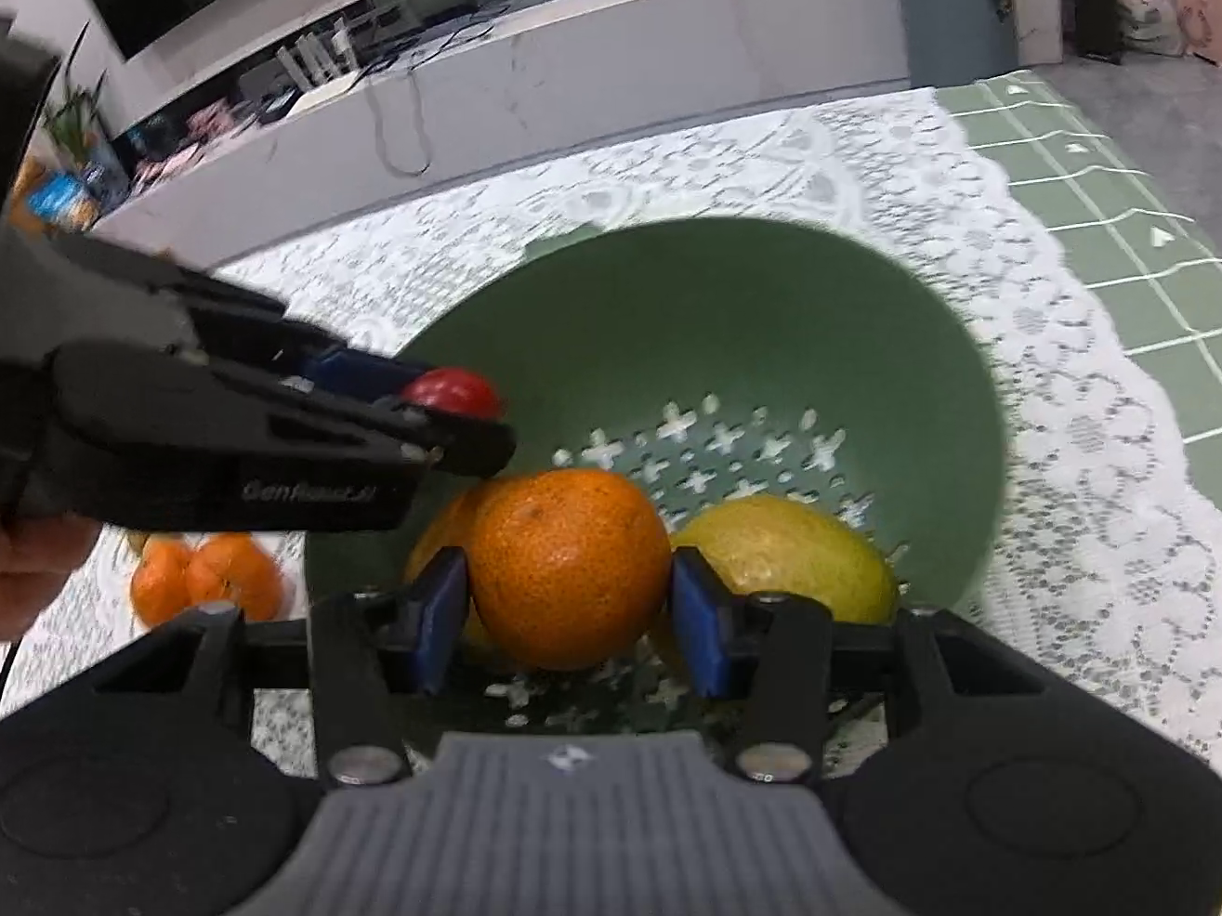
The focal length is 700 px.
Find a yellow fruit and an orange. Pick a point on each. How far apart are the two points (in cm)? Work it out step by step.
Yellow fruit: at (765, 543), depth ≈ 16.3 cm
Orange: at (569, 551), depth ≈ 12.6 cm
Offset in the image plane ≈ 4.8 cm
Depth offset = 16.3 − 12.6 = 3.7 cm
Straight-line distance = √(offset in the image plane² + depth offset²) = √(4.8² + 3.7²) = 6.1 cm
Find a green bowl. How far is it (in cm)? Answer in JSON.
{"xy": [702, 358], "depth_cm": 27.1}
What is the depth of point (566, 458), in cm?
28.4
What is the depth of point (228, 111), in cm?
181.5
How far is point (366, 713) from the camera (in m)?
0.07
